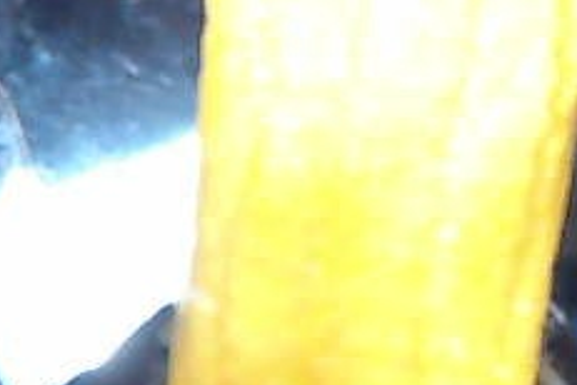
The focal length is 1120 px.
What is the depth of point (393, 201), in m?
0.103
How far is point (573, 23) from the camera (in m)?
0.104
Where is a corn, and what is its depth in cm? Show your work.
Position in the image: (400, 91)
Endpoints: (200, 96), (575, 131)
Size in the image = sqrt((575 - 200)^2 + (131 - 96)^2) = 377 px
Physical size: about 3.5 cm
Distance = focal length * physical size / size in the image = 1120 * 3.5 / 377 = 10.4 cm
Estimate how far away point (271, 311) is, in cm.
10.2
